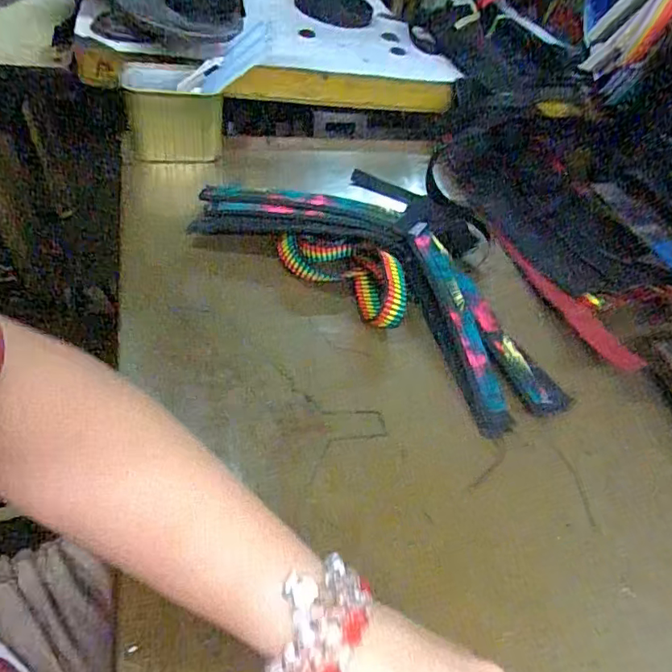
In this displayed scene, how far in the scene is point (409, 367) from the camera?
1.426 ft

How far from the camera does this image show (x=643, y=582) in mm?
356

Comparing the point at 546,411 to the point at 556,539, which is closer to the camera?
the point at 556,539

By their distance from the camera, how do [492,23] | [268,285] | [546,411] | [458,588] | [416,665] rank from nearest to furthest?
[416,665], [458,588], [546,411], [268,285], [492,23]

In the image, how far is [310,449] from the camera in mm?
385

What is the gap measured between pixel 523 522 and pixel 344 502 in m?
0.128

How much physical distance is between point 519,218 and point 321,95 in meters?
0.278

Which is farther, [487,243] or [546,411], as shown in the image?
[487,243]

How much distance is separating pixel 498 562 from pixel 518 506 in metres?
0.046

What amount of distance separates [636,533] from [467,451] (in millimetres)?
129

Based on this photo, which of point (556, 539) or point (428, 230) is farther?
point (428, 230)

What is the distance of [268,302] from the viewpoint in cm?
46.8

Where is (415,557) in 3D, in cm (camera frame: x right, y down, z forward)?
(5.2, 14.5, 34.3)

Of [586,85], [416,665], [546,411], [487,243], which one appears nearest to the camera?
[416,665]

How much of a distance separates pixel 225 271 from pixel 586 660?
39.9cm

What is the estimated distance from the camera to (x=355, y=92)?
632 millimetres

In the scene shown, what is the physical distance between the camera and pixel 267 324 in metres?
0.454

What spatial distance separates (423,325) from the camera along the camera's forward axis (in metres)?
0.453

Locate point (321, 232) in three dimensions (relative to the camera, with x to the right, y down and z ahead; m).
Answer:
(-0.013, -0.097, 0.491)

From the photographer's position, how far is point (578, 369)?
0.449 metres

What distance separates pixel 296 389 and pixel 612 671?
0.273 metres

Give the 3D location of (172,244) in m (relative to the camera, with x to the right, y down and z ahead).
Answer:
(-0.159, -0.089, 0.514)

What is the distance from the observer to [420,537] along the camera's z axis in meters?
0.352
